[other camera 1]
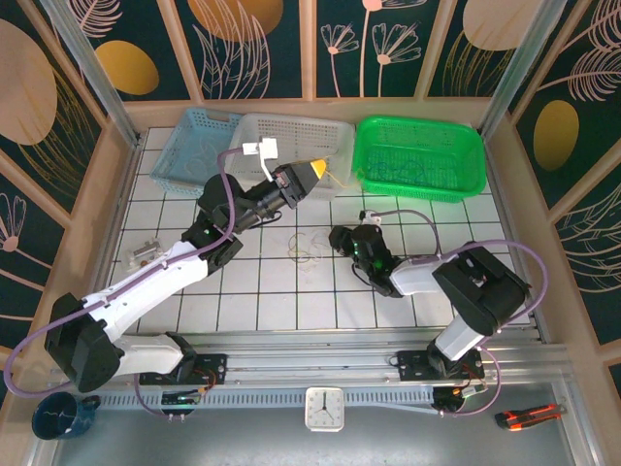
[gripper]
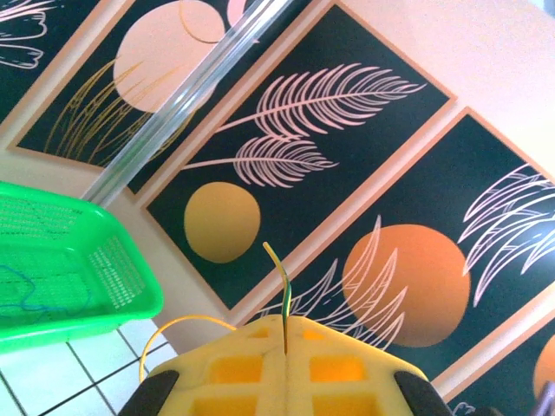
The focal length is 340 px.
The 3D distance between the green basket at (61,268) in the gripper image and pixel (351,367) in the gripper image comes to 0.67 m.
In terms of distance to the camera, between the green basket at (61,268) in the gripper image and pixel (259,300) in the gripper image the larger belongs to pixel (259,300) in the gripper image.
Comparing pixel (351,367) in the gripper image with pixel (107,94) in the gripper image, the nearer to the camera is pixel (351,367) in the gripper image.
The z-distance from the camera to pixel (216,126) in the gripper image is 0.76 m.
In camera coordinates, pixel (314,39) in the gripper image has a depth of 0.71 m.
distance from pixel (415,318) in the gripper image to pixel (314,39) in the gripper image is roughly 0.59 m
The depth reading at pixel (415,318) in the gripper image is 0.64 m.
